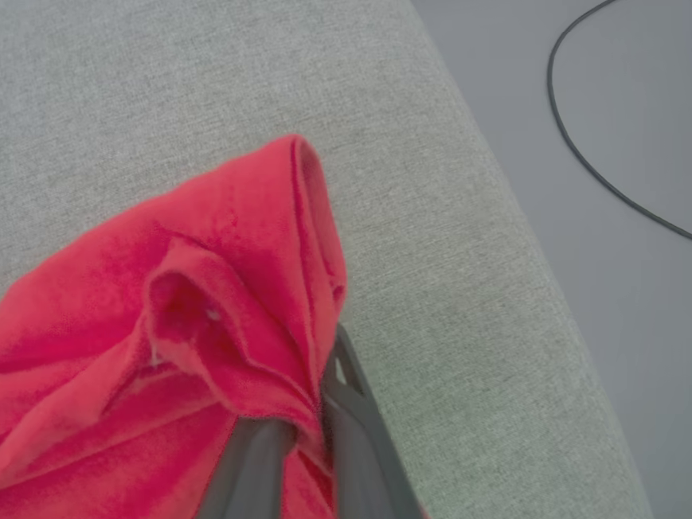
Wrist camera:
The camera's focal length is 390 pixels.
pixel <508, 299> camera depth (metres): 0.18
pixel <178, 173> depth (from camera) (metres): 0.17
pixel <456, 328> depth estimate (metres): 0.18
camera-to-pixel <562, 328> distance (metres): 0.18
